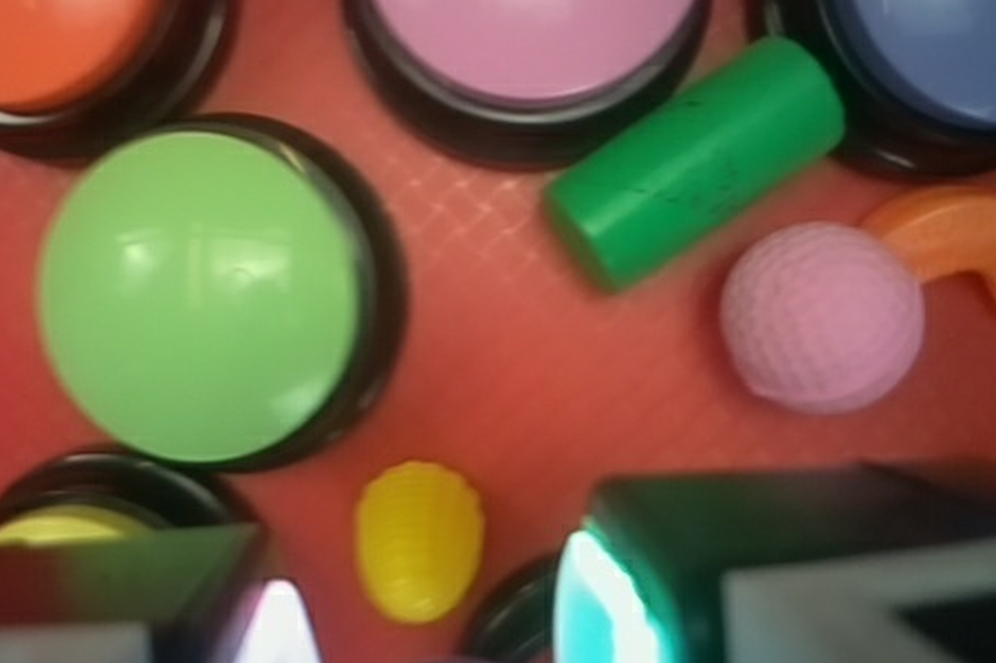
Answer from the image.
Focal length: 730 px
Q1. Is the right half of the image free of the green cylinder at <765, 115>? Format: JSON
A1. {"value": "no"}

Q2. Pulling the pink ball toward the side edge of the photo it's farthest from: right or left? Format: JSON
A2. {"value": "left"}

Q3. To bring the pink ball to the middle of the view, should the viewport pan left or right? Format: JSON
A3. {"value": "right"}

